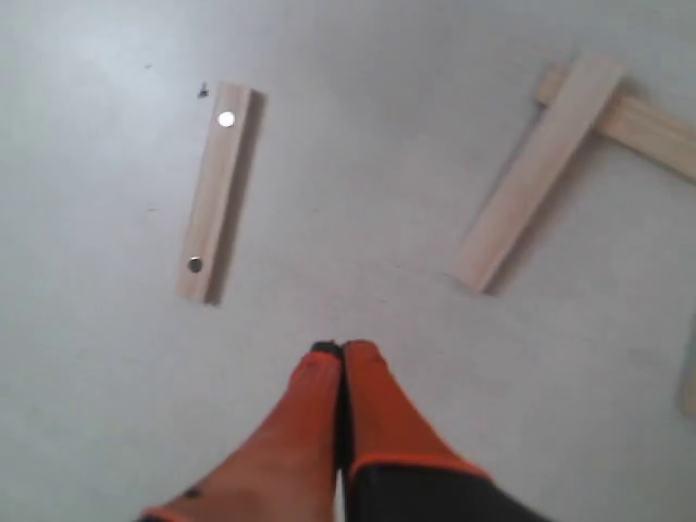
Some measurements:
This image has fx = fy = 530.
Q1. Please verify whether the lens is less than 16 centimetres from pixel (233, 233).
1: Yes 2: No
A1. 2: No

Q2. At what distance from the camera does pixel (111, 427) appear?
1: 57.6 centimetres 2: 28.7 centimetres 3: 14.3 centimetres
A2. 2: 28.7 centimetres

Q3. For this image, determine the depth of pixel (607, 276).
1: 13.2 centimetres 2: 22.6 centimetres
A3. 2: 22.6 centimetres

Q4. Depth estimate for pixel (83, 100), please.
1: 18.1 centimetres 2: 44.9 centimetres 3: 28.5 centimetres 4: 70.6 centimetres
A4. 3: 28.5 centimetres

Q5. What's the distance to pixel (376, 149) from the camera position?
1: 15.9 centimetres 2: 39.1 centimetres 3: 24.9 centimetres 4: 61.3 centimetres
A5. 3: 24.9 centimetres

